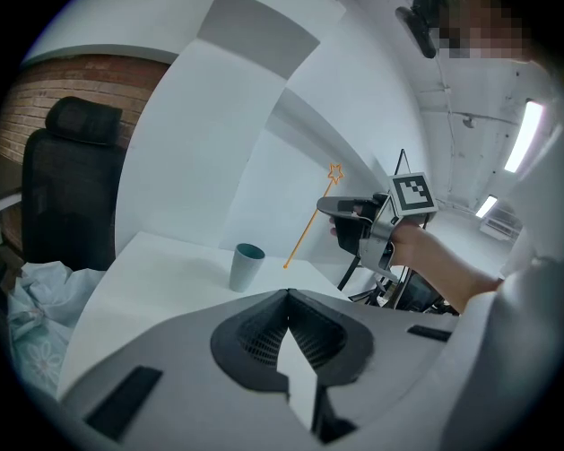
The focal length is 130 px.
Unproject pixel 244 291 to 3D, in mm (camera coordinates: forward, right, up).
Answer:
(341, -103, -181)

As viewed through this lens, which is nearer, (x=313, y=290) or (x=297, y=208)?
(x=313, y=290)

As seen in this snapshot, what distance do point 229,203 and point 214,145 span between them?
0.202m

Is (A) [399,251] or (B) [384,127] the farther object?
(B) [384,127]

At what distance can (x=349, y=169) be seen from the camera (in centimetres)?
89.8

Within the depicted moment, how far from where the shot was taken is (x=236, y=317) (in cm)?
6.0

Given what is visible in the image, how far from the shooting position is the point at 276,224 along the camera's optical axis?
2.598ft

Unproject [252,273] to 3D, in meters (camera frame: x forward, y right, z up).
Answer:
(0.321, -0.073, -0.120)

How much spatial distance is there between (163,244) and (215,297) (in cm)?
25.7

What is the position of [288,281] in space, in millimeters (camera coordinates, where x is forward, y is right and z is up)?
(480, 23, -210)

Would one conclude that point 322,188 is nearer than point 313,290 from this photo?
No

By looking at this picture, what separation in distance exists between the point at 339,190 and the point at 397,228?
0.856 m

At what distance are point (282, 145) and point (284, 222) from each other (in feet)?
1.422

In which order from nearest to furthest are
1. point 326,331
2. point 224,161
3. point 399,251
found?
1. point 326,331
2. point 399,251
3. point 224,161

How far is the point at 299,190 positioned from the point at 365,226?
0.609 metres

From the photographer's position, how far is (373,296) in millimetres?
1225

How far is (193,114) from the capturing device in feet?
1.004

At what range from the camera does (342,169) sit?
87.1cm

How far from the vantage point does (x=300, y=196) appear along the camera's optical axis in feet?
2.622

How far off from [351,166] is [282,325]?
1088 mm

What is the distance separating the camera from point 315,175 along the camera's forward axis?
0.790 metres

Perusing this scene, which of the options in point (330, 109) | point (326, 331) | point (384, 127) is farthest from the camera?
point (384, 127)

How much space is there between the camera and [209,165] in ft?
1.274
